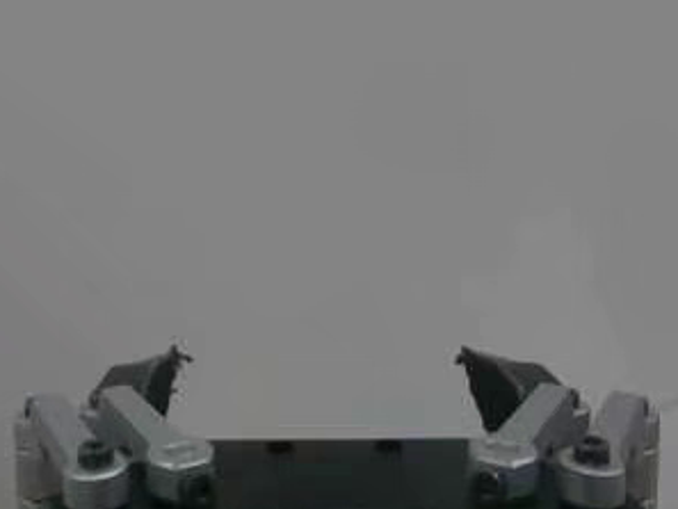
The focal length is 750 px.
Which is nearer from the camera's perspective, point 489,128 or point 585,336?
point 489,128

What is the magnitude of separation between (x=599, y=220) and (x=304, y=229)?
0.255 metres

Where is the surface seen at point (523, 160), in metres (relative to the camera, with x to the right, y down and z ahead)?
(0.156, -0.081, 0.649)

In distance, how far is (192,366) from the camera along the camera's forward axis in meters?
0.664

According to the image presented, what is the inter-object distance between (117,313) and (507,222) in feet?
1.139

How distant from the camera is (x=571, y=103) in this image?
642 millimetres

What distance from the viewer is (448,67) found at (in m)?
0.625

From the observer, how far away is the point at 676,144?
65.8cm

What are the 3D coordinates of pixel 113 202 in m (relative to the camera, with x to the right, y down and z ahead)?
(-0.193, -0.045, 0.626)

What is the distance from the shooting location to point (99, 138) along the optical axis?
2.013ft

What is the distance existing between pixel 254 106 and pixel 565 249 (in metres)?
0.296

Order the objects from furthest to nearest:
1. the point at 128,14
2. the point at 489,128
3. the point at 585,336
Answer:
1. the point at 585,336
2. the point at 489,128
3. the point at 128,14

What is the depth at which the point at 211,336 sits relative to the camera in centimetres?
65.9

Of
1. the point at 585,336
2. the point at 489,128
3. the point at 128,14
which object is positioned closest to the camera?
the point at 128,14

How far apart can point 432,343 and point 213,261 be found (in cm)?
20.5

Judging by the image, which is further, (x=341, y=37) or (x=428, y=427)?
(x=428, y=427)

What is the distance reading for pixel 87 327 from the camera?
2.127ft

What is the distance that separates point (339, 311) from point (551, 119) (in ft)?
0.800

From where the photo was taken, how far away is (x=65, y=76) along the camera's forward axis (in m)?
0.600

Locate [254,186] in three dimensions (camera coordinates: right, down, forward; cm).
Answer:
(-7.3, -5.9, 63.3)

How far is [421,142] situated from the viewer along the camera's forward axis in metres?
0.637

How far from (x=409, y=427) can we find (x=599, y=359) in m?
0.179

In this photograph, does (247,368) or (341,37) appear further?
(247,368)
